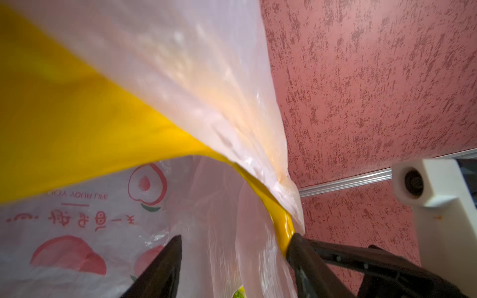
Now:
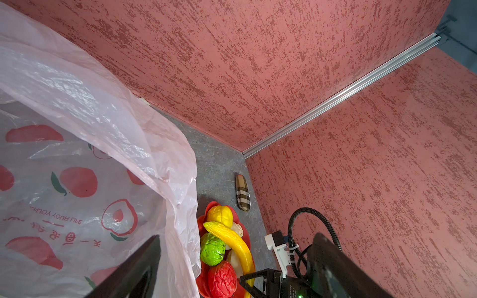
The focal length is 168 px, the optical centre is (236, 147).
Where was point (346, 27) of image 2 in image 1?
[413, 110]
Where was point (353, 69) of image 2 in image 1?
[404, 153]
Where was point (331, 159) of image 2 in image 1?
[364, 240]
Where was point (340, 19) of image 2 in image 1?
[410, 102]
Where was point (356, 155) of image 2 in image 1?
[397, 247]
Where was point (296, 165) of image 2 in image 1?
[320, 233]
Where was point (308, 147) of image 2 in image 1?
[337, 216]
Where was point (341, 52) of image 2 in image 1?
[399, 132]
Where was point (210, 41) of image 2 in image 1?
[284, 80]
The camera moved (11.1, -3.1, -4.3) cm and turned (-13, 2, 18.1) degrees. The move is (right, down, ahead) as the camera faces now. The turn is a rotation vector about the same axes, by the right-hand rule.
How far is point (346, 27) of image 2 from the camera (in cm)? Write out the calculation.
Match in image 1: (413, 110)
Lens distortion: small, but non-square pixels can throw off triangulation
Estimated depth: about 52.2 cm
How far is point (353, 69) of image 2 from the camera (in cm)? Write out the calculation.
Match in image 1: (404, 153)
Lens distortion: small
Without the rotation = (404, 153) rotated by (13, -2, -18.1) degrees = (389, 62)
Shift in x = 389 - 353 = 36 px
Pixels from centre = 389 - 236 = 153 px
Depth = (focal length * move right - pixels from centre * move ahead) / shift = (168 * 11.1 - 153 * (-4.3)) / 36 = (1864.8 - (-657.9)) / 36 = 2522.7 / 36 = 70.1 cm
